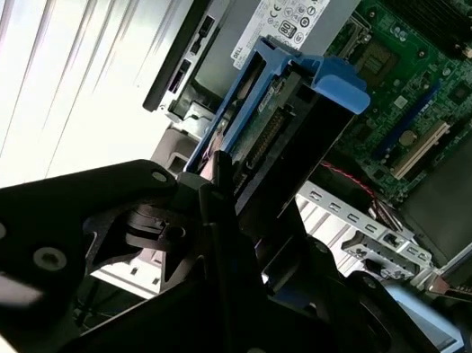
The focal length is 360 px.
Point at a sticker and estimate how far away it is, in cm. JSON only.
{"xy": [296, 19], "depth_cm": 25.8}
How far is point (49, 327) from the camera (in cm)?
6.8
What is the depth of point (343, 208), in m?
0.321
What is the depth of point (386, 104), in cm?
42.6
